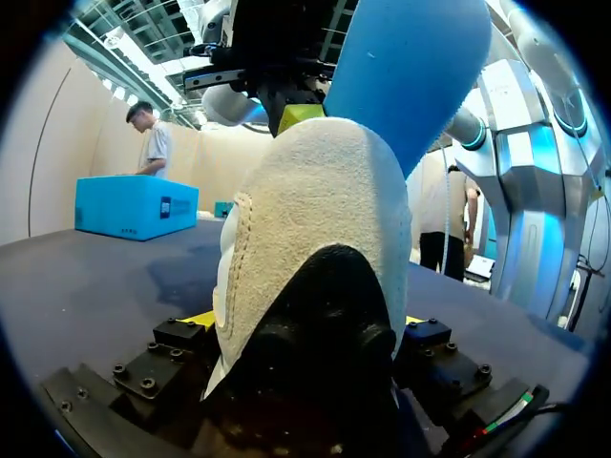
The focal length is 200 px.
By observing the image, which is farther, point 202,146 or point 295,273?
point 202,146

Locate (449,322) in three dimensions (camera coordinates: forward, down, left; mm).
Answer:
(156, 94, -152)

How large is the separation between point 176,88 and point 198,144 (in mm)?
3154

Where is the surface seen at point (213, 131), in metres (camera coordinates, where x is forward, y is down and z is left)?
(2.349, -1.427, 1.261)

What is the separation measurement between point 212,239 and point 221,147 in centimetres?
237.9

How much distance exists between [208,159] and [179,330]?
2.831 m

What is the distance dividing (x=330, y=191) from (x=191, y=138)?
118.57 inches

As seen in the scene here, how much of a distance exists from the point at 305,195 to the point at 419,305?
223 millimetres

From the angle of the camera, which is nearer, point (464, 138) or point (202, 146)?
point (464, 138)

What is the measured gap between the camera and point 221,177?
7.860 feet

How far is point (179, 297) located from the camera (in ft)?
0.533

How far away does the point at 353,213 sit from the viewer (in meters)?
0.061

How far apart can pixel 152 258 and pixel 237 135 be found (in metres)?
2.552

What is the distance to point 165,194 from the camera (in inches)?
16.28

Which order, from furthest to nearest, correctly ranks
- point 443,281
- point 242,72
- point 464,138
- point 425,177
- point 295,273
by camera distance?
point 425,177 → point 464,138 → point 443,281 → point 242,72 → point 295,273

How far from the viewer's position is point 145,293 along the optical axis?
0.148 meters

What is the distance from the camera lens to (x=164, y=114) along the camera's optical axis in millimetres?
3838

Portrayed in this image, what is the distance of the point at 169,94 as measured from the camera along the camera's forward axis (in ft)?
11.358

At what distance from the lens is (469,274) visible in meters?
1.484

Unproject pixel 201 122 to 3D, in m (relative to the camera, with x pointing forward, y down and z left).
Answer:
(4.438, -3.062, 2.811)

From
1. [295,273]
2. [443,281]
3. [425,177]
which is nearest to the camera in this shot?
[295,273]

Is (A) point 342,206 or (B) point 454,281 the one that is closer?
(A) point 342,206

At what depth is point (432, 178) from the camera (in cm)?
232.8
